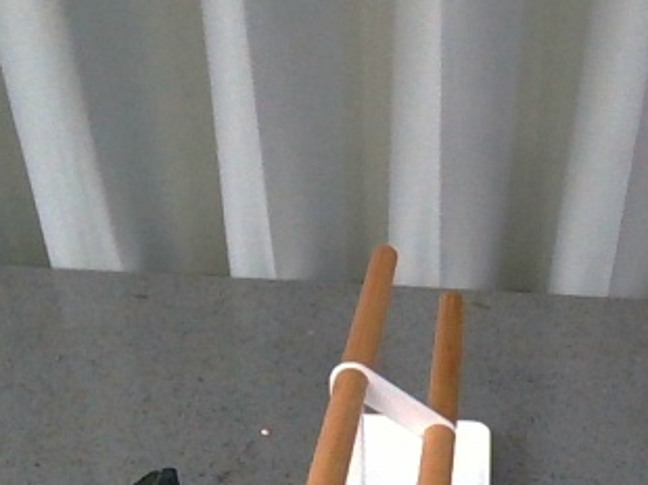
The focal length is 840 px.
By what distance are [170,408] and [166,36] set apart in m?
0.283

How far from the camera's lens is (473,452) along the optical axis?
0.507 metres

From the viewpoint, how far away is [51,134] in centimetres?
69.0

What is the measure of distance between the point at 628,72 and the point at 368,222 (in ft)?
0.802

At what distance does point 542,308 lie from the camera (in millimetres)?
684

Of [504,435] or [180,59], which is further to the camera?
[180,59]

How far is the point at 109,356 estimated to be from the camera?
0.636 metres

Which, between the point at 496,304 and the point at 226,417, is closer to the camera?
the point at 226,417

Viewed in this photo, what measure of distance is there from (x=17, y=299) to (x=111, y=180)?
4.93 inches

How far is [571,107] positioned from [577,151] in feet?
0.111

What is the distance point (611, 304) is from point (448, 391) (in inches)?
13.62

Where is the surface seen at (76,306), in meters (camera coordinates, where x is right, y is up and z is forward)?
(-0.199, -0.053, 0.704)

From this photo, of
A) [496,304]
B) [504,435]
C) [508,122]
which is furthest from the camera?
[496,304]

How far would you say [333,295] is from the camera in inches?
28.14

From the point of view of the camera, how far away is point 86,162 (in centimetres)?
70.0

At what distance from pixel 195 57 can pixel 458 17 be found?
0.672 ft

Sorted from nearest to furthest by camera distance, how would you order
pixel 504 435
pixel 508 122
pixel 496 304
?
pixel 504 435
pixel 508 122
pixel 496 304

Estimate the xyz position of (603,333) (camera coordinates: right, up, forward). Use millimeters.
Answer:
(224, -72, 646)

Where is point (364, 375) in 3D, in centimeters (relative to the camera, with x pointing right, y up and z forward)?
(1.8, -5.8, 36.4)

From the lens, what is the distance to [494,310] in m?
0.685

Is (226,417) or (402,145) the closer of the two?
(226,417)

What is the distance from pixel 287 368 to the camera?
2.005 ft

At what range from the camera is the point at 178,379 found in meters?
0.604
